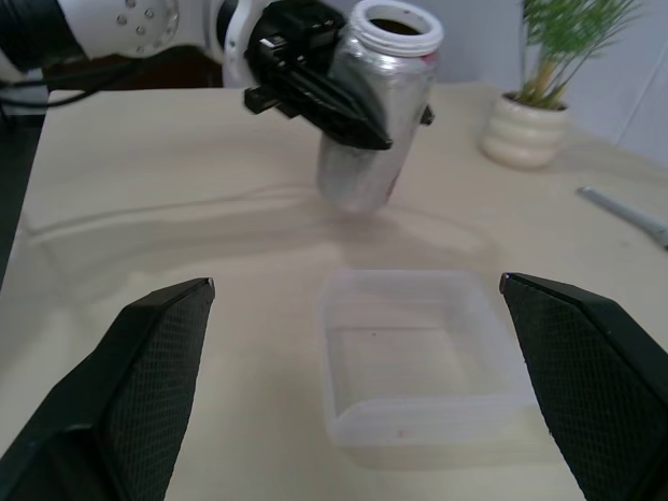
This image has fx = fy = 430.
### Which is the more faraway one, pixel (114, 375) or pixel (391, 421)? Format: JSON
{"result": "pixel (391, 421)"}

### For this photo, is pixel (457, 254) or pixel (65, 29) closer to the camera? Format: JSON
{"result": "pixel (65, 29)"}

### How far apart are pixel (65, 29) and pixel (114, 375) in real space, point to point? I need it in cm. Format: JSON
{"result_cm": 25.5}

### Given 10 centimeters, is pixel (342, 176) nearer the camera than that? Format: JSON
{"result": false}

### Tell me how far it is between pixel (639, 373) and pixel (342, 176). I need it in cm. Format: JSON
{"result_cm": 23.1}

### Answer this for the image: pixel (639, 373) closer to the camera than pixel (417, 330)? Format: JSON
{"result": true}

